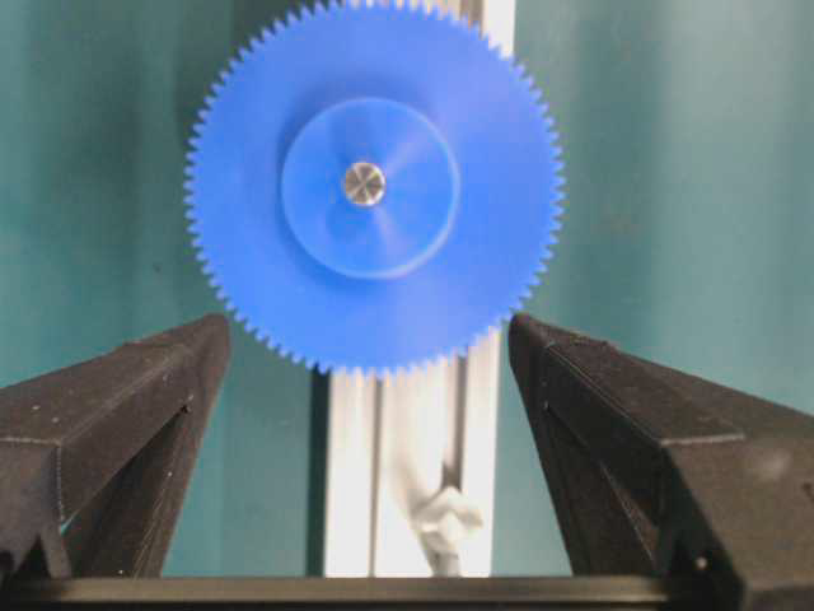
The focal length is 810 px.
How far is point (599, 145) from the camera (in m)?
0.32
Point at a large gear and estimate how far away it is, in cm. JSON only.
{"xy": [374, 185], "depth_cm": 24.4}
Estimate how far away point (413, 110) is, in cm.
26.1
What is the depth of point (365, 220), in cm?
26.2
